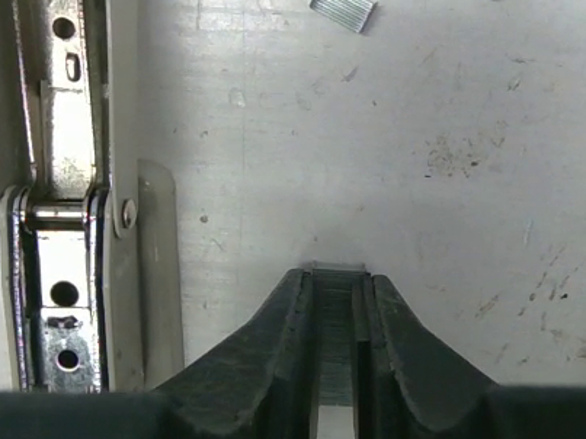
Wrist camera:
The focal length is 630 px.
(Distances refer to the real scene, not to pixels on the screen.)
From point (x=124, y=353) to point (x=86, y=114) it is 5 cm.
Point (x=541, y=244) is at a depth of 15 cm.
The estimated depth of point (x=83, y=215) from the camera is 12 cm.
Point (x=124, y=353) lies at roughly 13 cm from the camera.
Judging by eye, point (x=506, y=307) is 15 cm from the camera.
